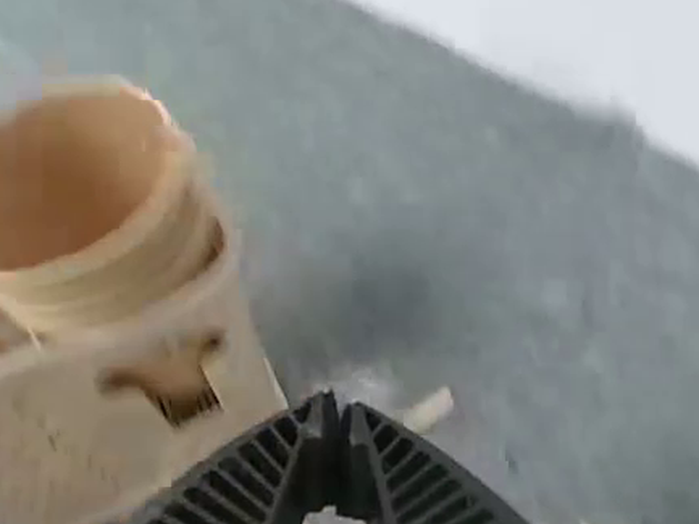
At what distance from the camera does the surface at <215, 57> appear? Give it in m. 0.500
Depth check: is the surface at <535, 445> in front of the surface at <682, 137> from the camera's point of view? yes
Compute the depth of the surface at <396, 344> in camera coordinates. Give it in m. 0.395
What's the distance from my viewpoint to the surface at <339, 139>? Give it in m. 0.460
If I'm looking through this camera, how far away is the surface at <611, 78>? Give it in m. 0.444
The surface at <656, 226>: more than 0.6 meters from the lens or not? no
